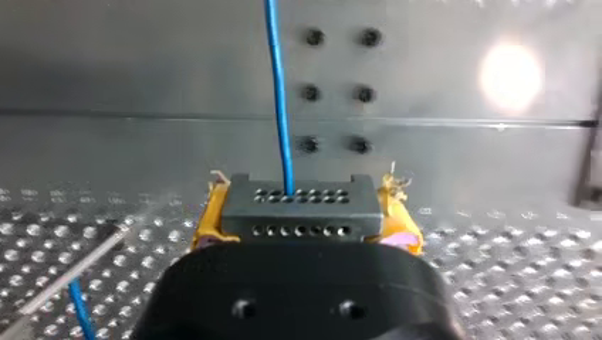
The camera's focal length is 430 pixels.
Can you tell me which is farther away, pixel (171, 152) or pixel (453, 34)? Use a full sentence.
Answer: Of pixel (171, 152) and pixel (453, 34), the more distant from the viewpoint is pixel (171, 152).
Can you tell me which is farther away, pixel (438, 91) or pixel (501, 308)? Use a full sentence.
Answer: Of pixel (438, 91) and pixel (501, 308), the more distant from the viewpoint is pixel (501, 308).
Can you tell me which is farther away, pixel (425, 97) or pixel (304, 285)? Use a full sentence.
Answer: Of pixel (425, 97) and pixel (304, 285), the more distant from the viewpoint is pixel (425, 97).
